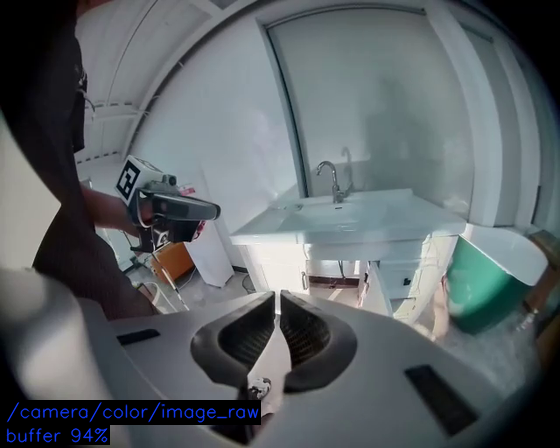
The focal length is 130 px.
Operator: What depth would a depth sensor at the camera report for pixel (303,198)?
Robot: ~96.1 cm.
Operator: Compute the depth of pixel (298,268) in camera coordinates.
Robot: ~57.5 cm.
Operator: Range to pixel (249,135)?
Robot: ~85.0 cm.
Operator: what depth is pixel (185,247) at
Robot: ~153.8 cm.
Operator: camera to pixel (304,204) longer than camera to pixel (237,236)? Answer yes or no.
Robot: Yes.
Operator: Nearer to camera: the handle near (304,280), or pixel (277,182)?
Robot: The handle near (304,280).
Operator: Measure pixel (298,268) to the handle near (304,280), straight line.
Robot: ~7.3 cm.
